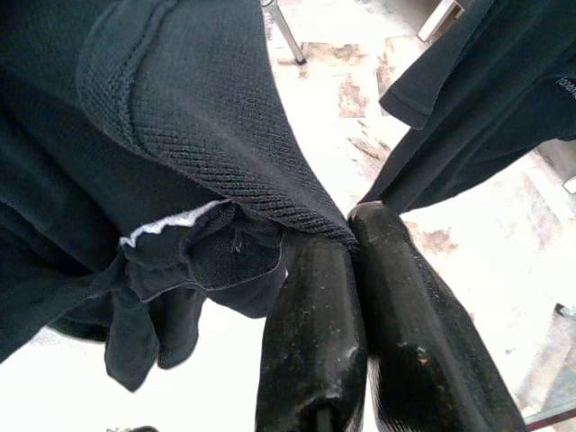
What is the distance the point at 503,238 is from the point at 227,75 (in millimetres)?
1107

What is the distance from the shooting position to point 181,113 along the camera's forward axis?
72mm

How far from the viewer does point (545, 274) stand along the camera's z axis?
3.264 feet

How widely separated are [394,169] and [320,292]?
1.634 ft

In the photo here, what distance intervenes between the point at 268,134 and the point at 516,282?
3.578 feet

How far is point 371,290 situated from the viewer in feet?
0.212

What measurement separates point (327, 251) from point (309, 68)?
109.6 cm

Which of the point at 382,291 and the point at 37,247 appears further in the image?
the point at 37,247

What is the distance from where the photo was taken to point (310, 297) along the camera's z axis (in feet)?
0.199

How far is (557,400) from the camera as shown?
881 mm

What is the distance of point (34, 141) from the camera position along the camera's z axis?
0.368ft

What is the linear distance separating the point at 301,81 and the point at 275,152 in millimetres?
1030

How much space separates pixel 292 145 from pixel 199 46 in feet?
0.100

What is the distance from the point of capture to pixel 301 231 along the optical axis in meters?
0.077

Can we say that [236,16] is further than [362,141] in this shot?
No

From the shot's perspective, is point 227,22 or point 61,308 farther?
point 61,308

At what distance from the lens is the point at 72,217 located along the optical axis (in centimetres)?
14.0

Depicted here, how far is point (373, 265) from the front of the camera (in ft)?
0.224

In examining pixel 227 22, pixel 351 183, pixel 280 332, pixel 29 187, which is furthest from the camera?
pixel 351 183

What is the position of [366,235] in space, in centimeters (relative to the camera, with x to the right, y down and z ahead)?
(1.6, 0.5, 7.6)

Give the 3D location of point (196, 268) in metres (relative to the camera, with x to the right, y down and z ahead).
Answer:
(-0.033, 0.021, 0.132)

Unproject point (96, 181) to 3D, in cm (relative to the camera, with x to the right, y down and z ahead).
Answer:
(-6.6, -1.1, 12.6)

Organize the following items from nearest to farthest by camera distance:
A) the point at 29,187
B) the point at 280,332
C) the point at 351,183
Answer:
the point at 280,332 < the point at 29,187 < the point at 351,183
